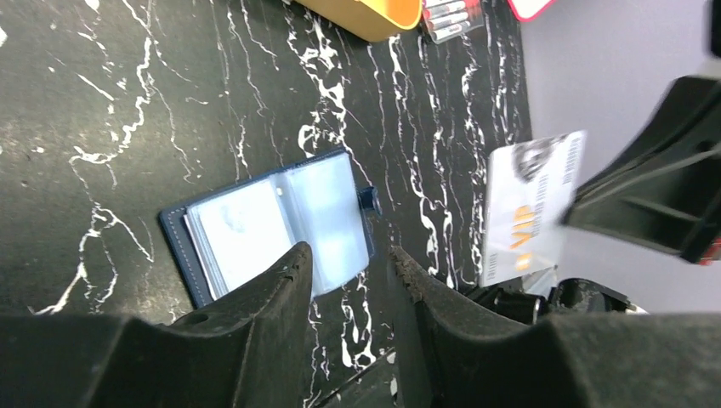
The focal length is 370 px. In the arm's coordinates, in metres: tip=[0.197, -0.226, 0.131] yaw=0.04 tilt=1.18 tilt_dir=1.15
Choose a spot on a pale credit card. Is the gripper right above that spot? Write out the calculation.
Pale credit card: pixel (534, 166)
Going straight down, the gripper lands at: (220, 248)
Gap right in the image ≈ 0.085 m
Gap up in the image ≈ 0.042 m
Image right, in the arm's axes = (cos(yaw), sin(yaw)) = (cos(0.04), sin(0.04)) = (0.999, 0.040)
Image up, in the arm's axes = (-sin(yaw), cos(yaw)) = (-0.040, 0.999)
Move = gap right * image right + gap up * image up = 0.085 * (0.999, 0.040) + 0.042 * (-0.040, 0.999) = (0.083, 0.045) m
New position = tip + move = (0.197, -0.226) + (0.083, 0.045) = (0.280, -0.181) m
Distance to move = sqrt(0.083^2 + 0.045^2) = 0.094 m
Lined up (within 0.02 m)? 0.094 >= 0.02, so no
